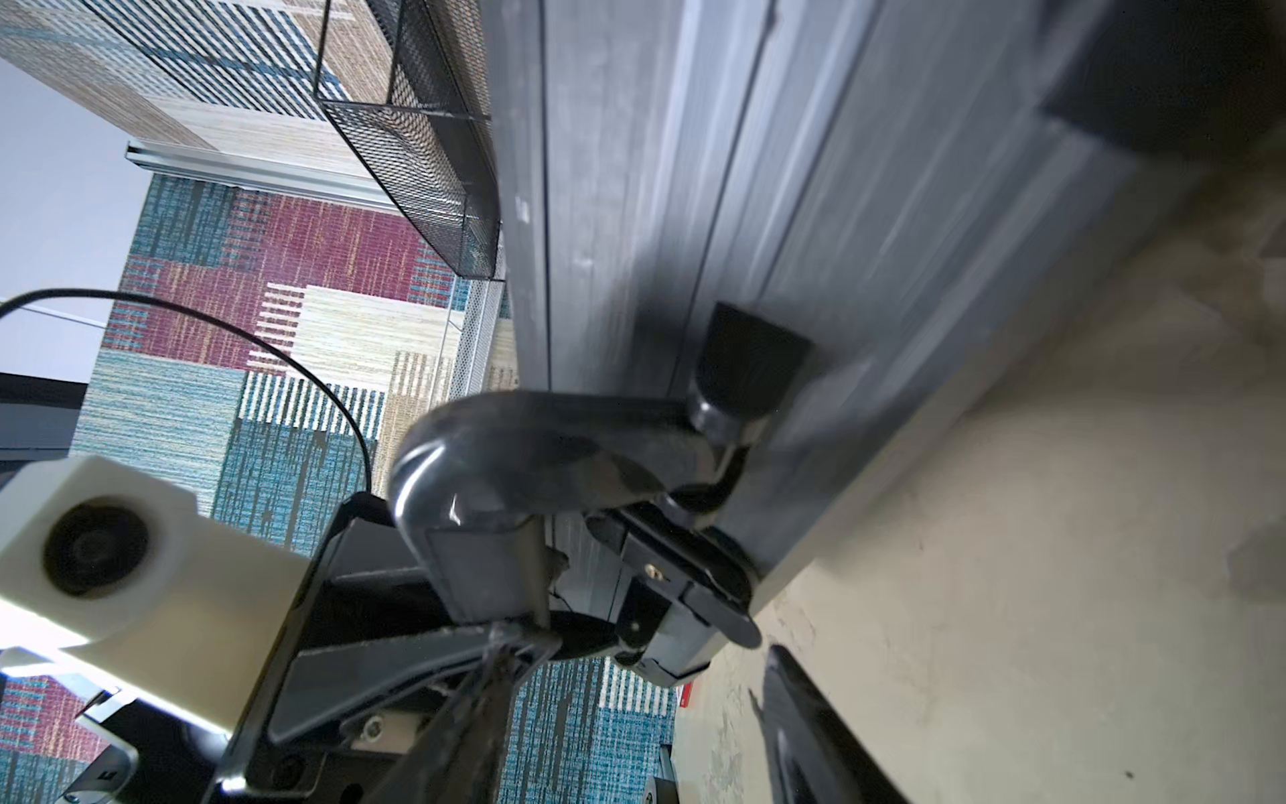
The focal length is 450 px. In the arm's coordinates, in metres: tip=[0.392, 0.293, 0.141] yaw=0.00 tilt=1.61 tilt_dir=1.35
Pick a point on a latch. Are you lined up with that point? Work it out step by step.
Latch: pixel (679, 581)
Spot straight below the gripper: (1207, 749)
Offset right in the picture: about 0.000 m
Offset up in the picture: about 0.029 m
Picture right, in the arm's axes = (cos(yaw), sin(yaw)) = (cos(0.00), sin(0.00)) = (1.000, 0.000)
Picture up, in the arm's axes = (-sin(yaw), cos(yaw)) = (0.000, 1.000)
Move = offset right * picture right + offset up * picture up = 0.000 * (1.000, 0.000) + 0.029 * (0.000, 1.000) = (0.000, 0.029) m
New position = tip + move = (0.392, 0.293) + (0.000, 0.029) = (0.392, 0.322) m
Length of the move = sqrt(0.000^2 + 0.029^2) = 0.029 m
Lined up (within 0.02 m)? 0.029 >= 0.02, so no
